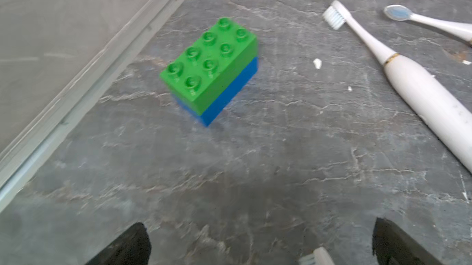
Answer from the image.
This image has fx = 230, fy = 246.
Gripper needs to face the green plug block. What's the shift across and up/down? 4.1 centimetres to the left, 4.0 centimetres up.
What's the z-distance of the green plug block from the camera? 15.1 centimetres.
